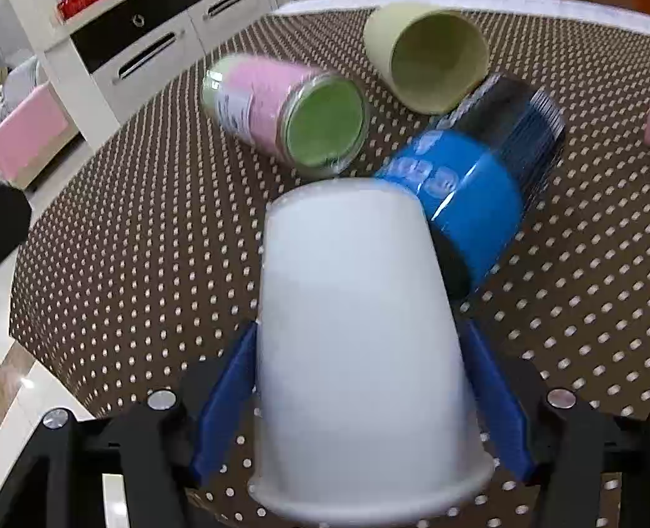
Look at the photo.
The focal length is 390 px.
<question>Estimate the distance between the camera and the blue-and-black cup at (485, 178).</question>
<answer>About 13.8 cm</answer>
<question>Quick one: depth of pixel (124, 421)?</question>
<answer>About 7.0 cm</answer>
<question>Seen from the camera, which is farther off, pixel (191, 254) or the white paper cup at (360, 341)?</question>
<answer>Pixel (191, 254)</answer>
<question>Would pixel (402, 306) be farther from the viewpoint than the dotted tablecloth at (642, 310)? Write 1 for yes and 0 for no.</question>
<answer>0</answer>
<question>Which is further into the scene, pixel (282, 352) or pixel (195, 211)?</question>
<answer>Pixel (195, 211)</answer>
